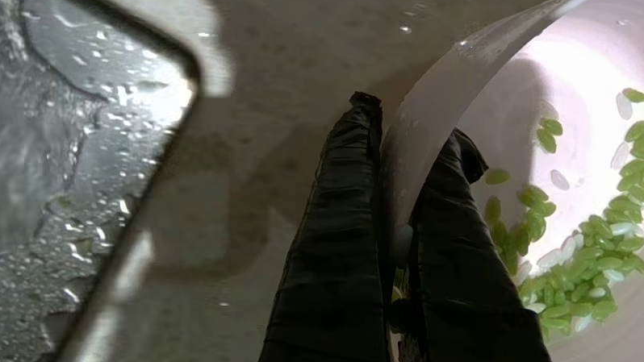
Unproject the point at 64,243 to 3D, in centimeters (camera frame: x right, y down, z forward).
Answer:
(-9.0, 2.2, 18.8)

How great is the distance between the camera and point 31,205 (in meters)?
0.182

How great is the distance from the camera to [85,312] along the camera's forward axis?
195mm

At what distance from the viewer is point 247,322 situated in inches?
7.97

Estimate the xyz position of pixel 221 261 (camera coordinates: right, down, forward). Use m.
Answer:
(-0.037, 0.030, 0.196)

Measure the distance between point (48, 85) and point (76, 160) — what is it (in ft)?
0.087

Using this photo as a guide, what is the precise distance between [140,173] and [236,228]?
0.128ft

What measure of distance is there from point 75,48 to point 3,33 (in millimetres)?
21

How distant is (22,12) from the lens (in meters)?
0.166

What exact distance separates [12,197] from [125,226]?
0.038 metres

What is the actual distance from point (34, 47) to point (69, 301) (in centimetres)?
9.0

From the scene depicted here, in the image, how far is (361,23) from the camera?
0.184 m

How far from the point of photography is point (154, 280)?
0.638 feet

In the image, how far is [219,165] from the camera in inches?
7.41

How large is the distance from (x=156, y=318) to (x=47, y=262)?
0.043 metres

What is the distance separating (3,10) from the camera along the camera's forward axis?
0.165 meters

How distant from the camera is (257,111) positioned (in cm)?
18.6

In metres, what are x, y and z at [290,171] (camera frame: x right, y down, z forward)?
(-0.011, -0.003, 0.192)
